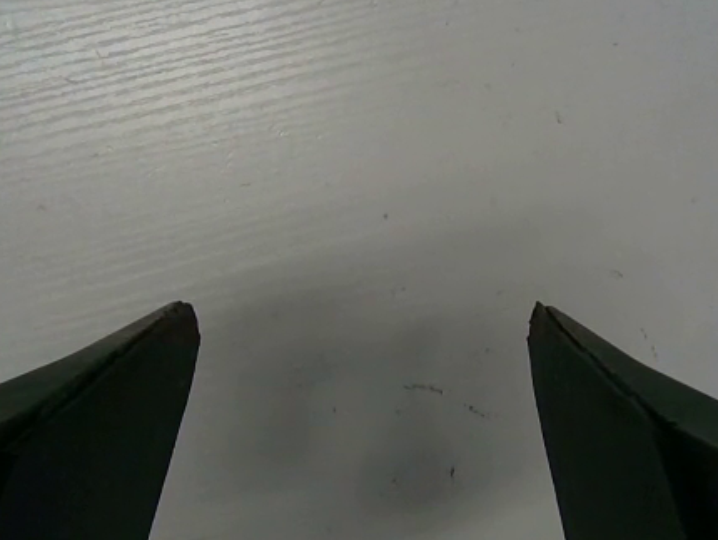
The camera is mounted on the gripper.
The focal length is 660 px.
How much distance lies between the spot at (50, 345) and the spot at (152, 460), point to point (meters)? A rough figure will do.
0.12
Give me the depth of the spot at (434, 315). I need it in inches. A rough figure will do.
10
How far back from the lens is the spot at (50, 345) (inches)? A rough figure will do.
9
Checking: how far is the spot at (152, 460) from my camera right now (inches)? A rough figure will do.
5
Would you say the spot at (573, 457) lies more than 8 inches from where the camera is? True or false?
False
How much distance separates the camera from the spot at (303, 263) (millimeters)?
235
